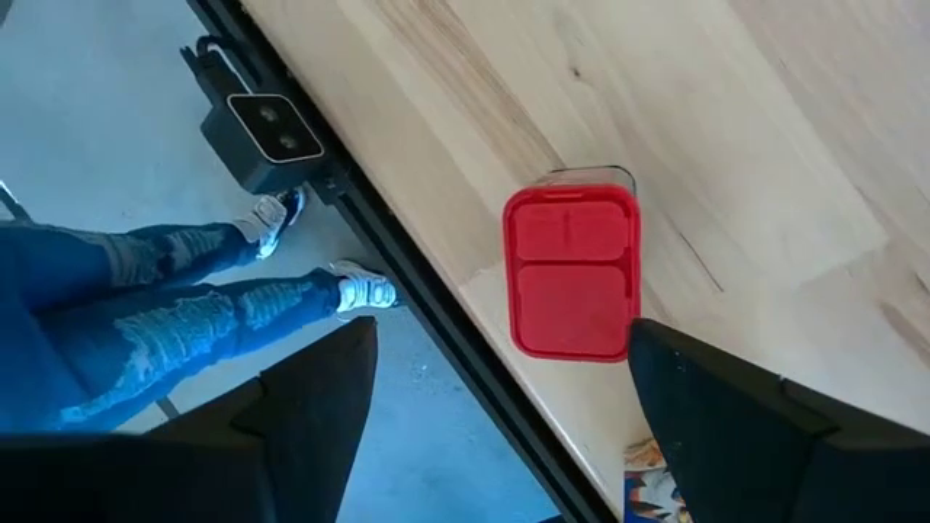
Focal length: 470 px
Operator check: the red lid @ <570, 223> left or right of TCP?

Right!

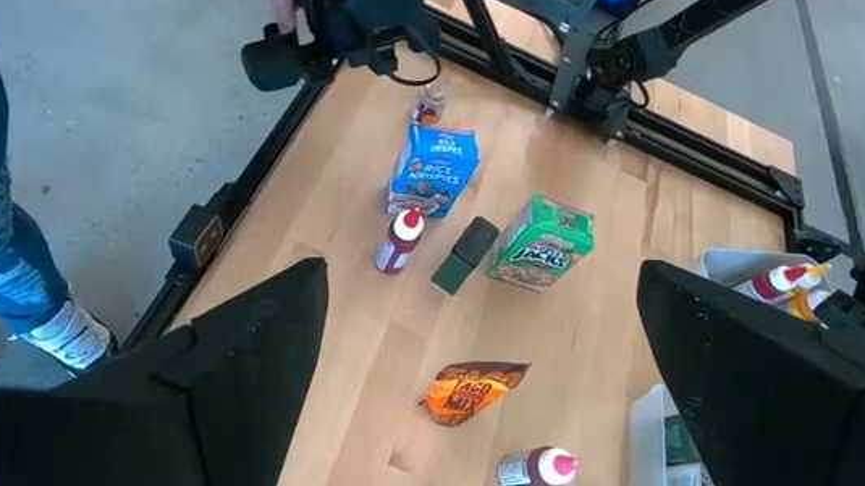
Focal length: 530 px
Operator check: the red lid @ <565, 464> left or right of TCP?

Right!

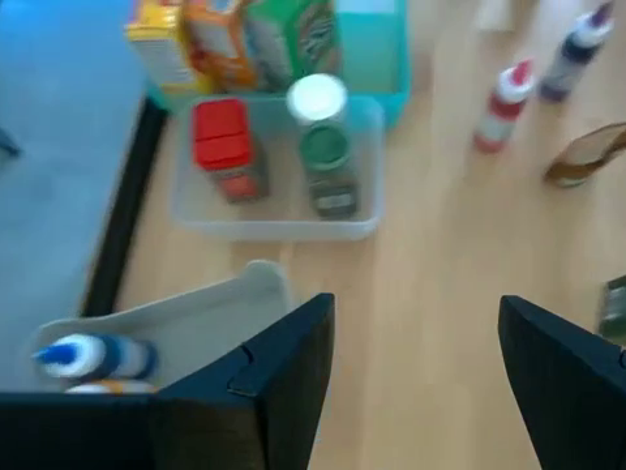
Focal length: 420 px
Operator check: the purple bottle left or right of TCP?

Right!

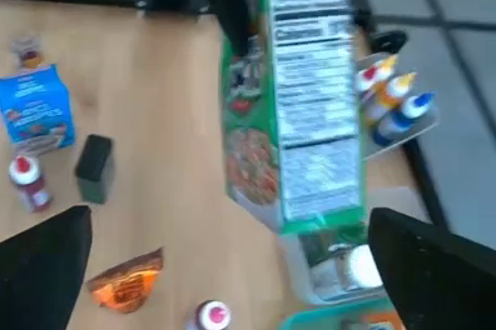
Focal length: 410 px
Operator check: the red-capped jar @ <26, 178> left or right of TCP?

Left!

